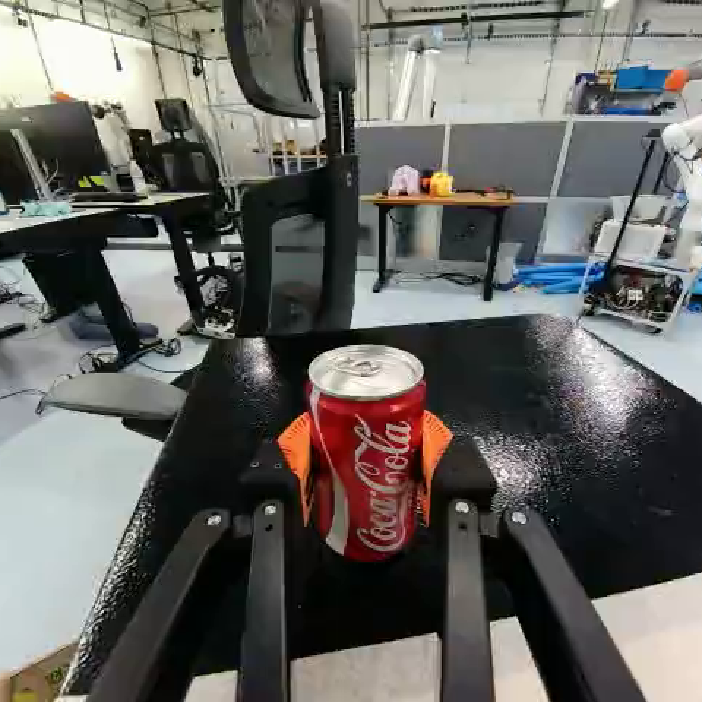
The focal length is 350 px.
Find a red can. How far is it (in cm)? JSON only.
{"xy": [364, 388], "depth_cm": 15.1}
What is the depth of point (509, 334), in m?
0.44
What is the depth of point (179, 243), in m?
2.03
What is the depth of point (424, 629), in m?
0.18
